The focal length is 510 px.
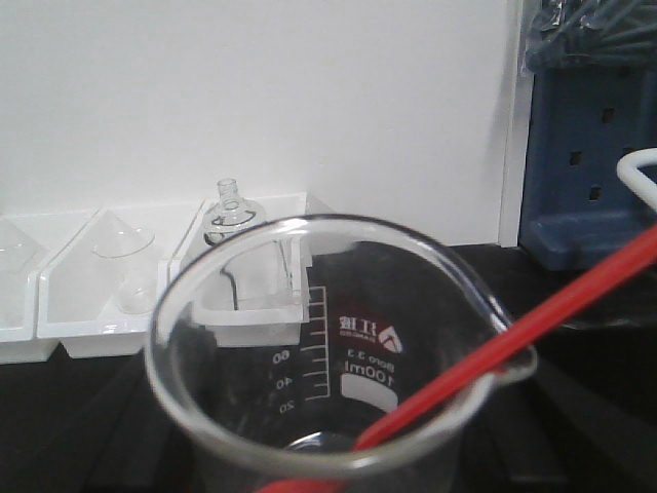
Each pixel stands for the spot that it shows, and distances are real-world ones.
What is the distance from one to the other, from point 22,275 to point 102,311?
109 mm

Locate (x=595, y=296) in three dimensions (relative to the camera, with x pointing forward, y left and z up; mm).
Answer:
(84, -44, -11)

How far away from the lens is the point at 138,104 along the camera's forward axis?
71.1cm

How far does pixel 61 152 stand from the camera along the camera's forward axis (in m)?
0.742

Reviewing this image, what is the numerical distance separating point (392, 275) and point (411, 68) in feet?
2.064

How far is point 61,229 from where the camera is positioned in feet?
2.527

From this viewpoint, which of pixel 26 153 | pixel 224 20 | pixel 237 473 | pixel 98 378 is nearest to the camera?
pixel 237 473

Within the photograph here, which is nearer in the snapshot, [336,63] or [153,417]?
[153,417]

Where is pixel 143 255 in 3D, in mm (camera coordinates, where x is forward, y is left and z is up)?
(676, 245, -33)

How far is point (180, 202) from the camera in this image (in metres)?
0.781

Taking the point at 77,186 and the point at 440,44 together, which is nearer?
the point at 440,44

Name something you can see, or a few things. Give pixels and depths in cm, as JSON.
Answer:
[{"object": "thin red rod", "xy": [534, 329], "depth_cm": 8.0}]

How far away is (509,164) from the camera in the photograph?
0.743 m

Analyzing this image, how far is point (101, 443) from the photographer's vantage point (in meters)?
0.077

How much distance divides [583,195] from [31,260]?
77.7cm

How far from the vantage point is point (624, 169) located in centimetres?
54.7

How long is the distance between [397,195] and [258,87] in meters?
0.259

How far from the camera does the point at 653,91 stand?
67.1cm
